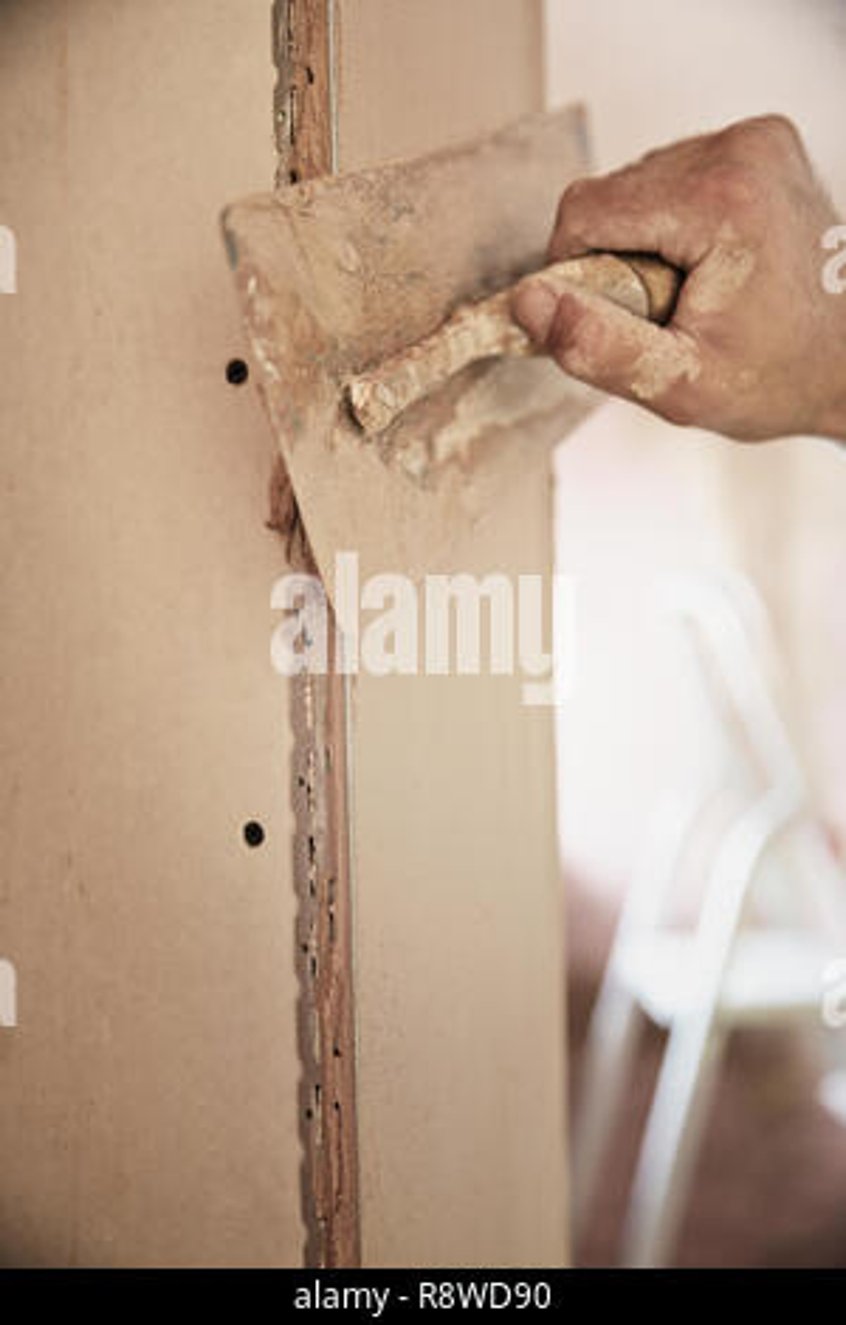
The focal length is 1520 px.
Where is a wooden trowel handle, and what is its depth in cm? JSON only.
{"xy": [503, 331], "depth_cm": 64.7}
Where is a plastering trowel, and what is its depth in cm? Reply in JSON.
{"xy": [415, 336], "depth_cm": 65.4}
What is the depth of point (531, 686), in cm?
82.7
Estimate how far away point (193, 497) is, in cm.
69.2
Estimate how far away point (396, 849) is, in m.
0.707
